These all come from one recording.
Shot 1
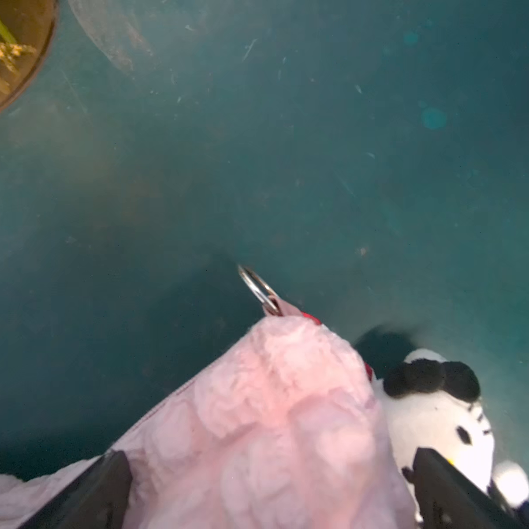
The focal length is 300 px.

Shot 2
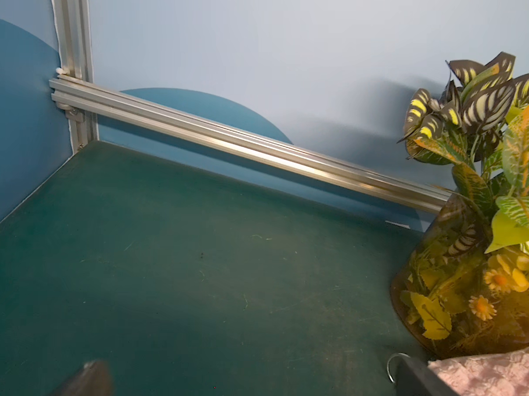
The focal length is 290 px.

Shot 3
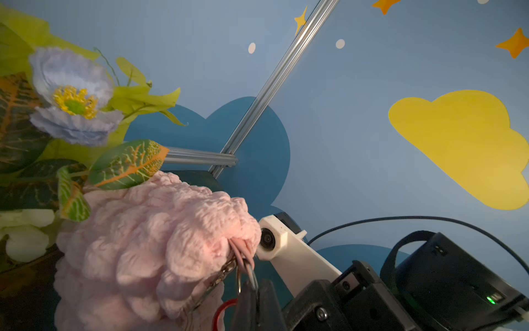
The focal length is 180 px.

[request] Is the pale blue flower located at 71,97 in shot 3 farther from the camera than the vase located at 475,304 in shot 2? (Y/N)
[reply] N
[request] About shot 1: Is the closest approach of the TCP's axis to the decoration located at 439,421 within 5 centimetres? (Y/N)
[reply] N
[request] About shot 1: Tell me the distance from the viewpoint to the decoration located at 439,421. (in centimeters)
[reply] 11.5
